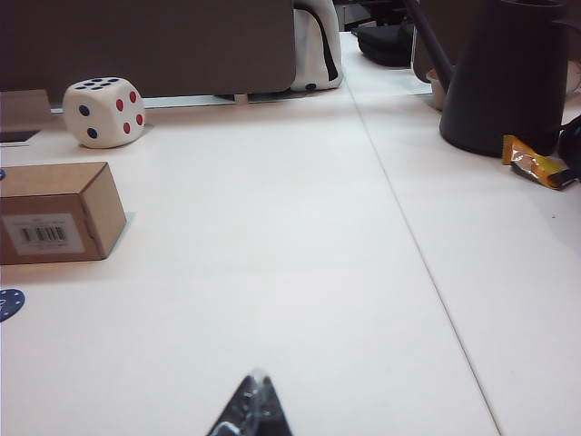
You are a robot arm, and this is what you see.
> What lateral offset separates the box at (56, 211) from the gripper's fingertips? Reply in plain English.
The arm's lateral step to align the jaws with the box is 0.194 m to the left.
> If the gripper moves 0.6 m in the direction it points, is it still short of the box, or not?
no
